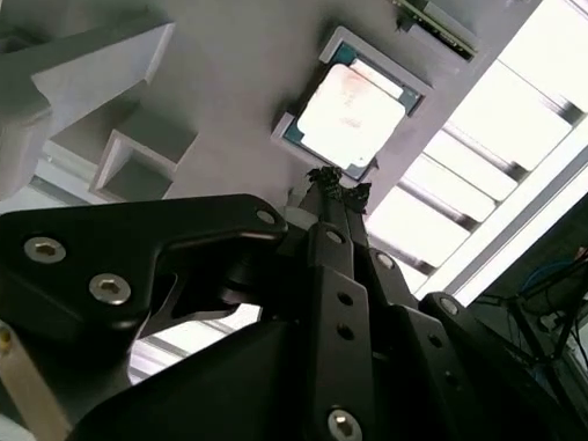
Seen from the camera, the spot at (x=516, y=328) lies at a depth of 116.1 cm.
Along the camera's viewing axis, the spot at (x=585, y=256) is 111.8 cm out.
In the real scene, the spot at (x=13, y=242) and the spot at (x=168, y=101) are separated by 18.4 cm, point to point.
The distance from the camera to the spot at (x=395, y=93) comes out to 22.5 cm.
